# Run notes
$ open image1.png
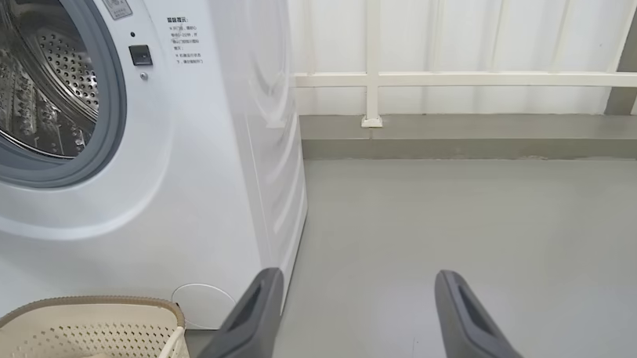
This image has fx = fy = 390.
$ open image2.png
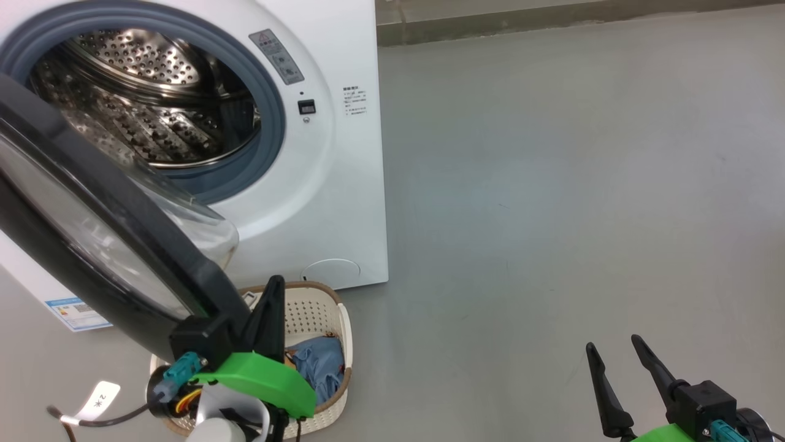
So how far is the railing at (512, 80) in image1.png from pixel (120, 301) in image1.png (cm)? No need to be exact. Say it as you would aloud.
One hundred fifteen centimetres
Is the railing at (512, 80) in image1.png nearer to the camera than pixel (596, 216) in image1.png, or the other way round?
Pixel (596, 216) in image1.png
